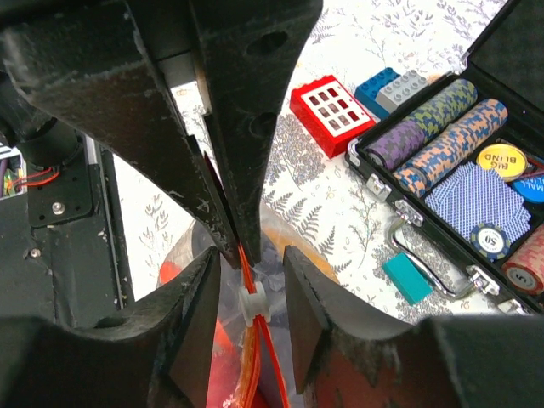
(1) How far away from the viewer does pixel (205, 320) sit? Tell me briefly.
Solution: Seen from the camera, pixel (205, 320) lies at a depth of 10 cm.
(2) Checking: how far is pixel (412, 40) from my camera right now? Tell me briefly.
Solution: Pixel (412, 40) lies at roughly 58 cm from the camera.
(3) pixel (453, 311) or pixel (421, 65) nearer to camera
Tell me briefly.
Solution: Between pixel (453, 311) and pixel (421, 65), the one that comes first in depth is pixel (453, 311).
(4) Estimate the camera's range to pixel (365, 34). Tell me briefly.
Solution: Measured from the camera, pixel (365, 34) is 58 cm away.
